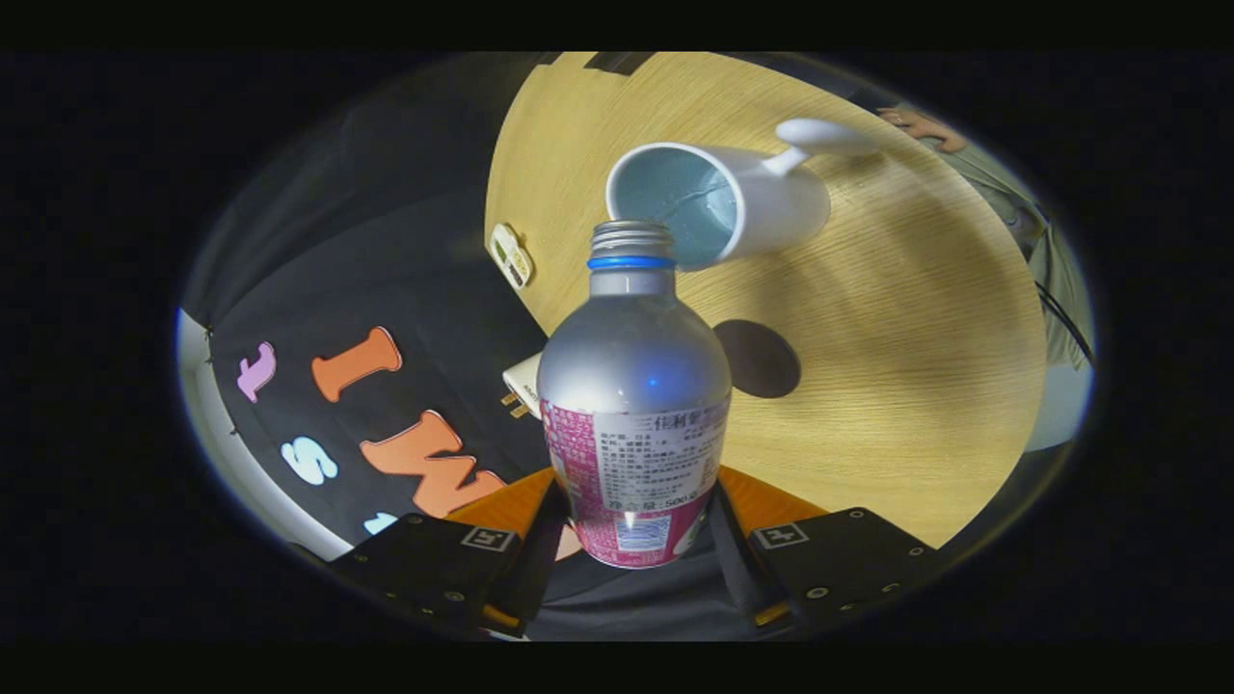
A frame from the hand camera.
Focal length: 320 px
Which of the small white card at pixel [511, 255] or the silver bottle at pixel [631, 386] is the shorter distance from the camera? silver bottle
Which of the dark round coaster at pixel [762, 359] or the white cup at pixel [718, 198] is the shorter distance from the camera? white cup
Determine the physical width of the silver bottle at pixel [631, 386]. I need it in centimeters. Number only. 6.0
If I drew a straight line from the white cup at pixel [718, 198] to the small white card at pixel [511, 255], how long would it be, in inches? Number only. 15.8
